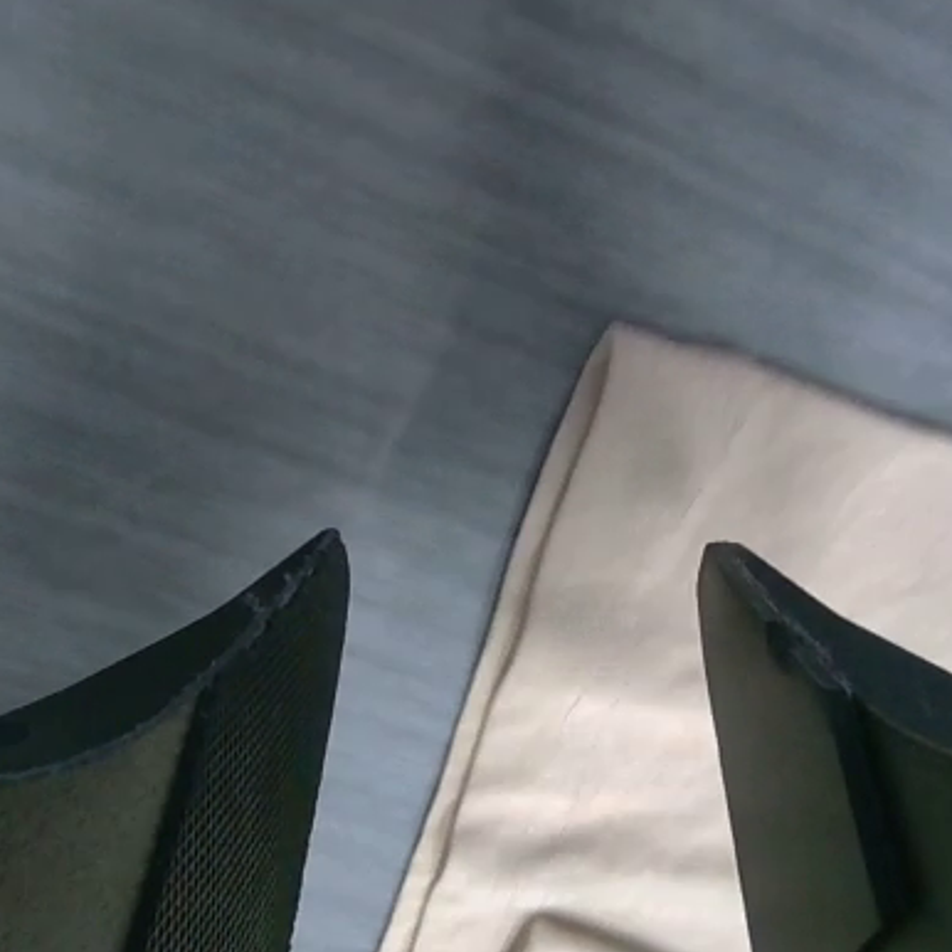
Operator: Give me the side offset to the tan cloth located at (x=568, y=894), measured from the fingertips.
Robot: Right by 6 mm
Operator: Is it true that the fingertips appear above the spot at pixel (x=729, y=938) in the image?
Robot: Yes
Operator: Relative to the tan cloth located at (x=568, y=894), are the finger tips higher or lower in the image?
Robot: Higher
